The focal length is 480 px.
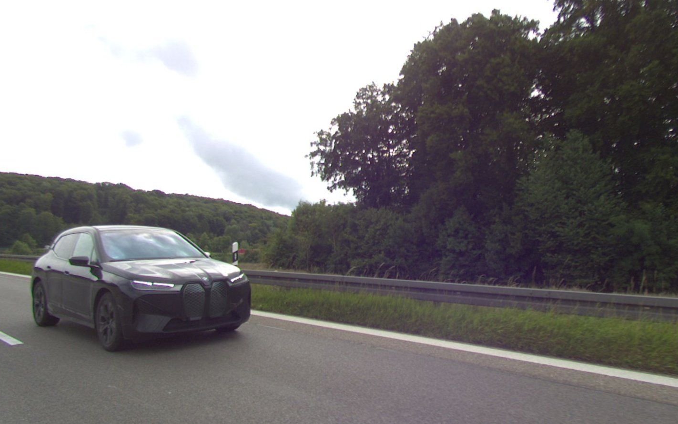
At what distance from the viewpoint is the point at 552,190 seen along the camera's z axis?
3912cm

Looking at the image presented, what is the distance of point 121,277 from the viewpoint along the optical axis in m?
8.30

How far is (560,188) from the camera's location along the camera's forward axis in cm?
4035

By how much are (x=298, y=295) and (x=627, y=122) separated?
1570 inches

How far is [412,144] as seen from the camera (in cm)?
6289

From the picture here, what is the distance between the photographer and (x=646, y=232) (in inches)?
1323

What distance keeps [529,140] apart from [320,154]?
34.0m

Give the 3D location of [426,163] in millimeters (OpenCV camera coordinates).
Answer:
(11042, -5936, 59226)

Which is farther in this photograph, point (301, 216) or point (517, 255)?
point (301, 216)

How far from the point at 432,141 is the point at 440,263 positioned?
40.1 feet

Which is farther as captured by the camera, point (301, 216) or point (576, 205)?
point (301, 216)

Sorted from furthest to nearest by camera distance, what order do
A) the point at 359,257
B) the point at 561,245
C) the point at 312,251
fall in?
the point at 312,251, the point at 359,257, the point at 561,245

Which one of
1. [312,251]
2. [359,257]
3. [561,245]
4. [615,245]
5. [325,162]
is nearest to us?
[615,245]

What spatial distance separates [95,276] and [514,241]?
127 ft

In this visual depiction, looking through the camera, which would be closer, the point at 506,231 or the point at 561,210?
the point at 561,210

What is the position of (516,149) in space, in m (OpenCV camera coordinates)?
(17.06, -5.86, 44.60)

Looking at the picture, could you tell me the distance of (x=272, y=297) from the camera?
10.1 metres

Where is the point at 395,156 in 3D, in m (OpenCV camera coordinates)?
(8.78, -8.28, 72.99)

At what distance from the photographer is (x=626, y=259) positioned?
36.7 metres

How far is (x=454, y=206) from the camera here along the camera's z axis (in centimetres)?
4849

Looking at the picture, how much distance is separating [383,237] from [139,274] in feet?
148

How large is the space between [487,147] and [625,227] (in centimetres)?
1400

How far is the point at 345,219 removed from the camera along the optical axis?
56.3 m
